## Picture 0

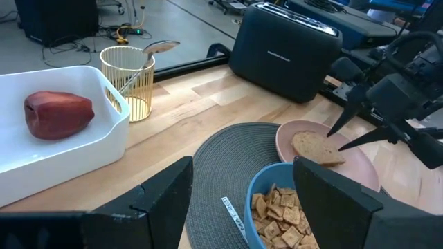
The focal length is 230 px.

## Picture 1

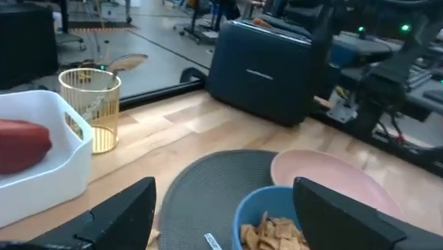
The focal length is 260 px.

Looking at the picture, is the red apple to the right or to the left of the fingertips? Left.
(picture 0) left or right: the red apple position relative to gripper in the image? Left.
